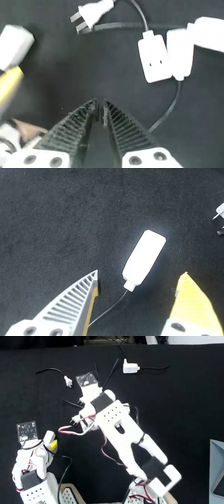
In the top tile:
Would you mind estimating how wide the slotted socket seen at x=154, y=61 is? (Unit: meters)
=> 0.030 m
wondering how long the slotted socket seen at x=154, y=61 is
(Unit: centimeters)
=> 5.9 cm
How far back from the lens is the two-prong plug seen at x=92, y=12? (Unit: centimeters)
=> 18.2 cm
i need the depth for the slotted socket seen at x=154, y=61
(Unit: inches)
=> 7.2 in
